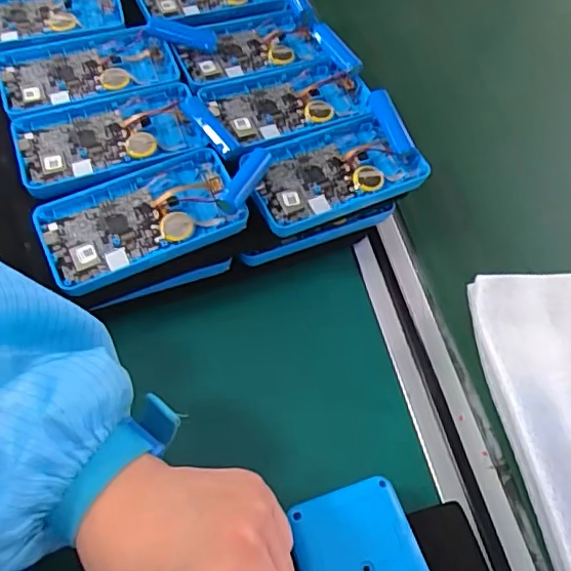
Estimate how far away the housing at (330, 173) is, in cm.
39.6
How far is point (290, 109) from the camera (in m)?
0.41
